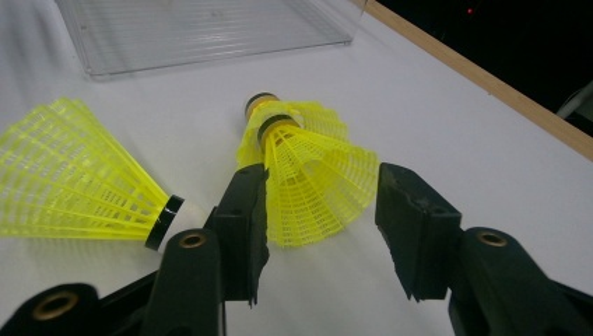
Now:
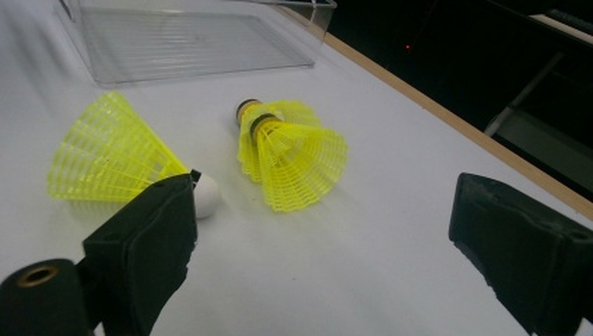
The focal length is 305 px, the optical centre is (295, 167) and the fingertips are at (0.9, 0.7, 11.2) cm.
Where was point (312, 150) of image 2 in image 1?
[336, 164]
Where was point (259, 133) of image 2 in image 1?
[268, 140]
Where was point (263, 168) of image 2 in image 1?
[270, 185]
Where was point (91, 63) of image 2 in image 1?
[80, 52]
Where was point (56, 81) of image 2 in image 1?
[45, 75]
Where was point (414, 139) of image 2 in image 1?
[473, 137]
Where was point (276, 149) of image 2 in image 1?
[293, 156]
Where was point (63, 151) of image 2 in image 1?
out of view
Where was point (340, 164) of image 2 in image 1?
[371, 186]
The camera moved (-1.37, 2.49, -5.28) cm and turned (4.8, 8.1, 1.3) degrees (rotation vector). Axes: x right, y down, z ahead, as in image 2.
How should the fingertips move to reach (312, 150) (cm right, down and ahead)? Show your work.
In image 1: (336, 164)
Lens distortion: small
Without the rotation = (336, 164) rotated by (-4.8, -8.1, -1.3) degrees = (293, 189)
Parallax in y = 189 - 150 = 39 px
Pixels from centre = 189 - 167 = 22 px
Depth = (focal length * move down - pixels from centre * move ahead) / parallax = (305 * 2.49 - 22 * (-5.28)) / 39 = (759.45 - (-116.16)) / 39 = 875.61 / 39 = 22.5 cm
Right of the camera = (x - centre x) * depth / focal length = (312 - 295) * 22.5 / 305 = 1.3 cm
Down from the camera = (y - centre y) * depth / focal length = (150 - 167) * 22.5 / 305 = -1.3 cm
From the fingertips = (right, down, depth) - fingertips = (1.3, -1.3, 22.5) - (0.9, 0.7, 11.2) = (0.4, -2.0, 11.3) cm
Would the fingertips close on that exact spot? no
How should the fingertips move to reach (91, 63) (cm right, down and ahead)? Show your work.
In image 1: (80, 52)
Lens distortion: small
Without the rotation = (80, 52) rotated by (-4.8, -8.1, -1.3) degrees = (13, 74)
Parallax in x = 13 - 91 = -78 px
Pixels from centre = 13 - 295 = -282 px
Depth = (focal length * move right - pixels from centre * move ahead) / parallax = (305 * (-1.37) - (-282) * (-5.28)) / (-78) = (-417.85 - 1488.96) / (-78) = -1906.81 / (-78) = 24.4 cm
Right of the camera: about -16.5 cm
Down from the camera: about -8.5 cm
From the fingertips = (right, down, depth) - fingertips = (-16.5, -8.5, 24.4) - (0.9, 0.7, 11.2) = (-17.4, -9.2, 13.2) cm
Would the fingertips close on that exact spot? no
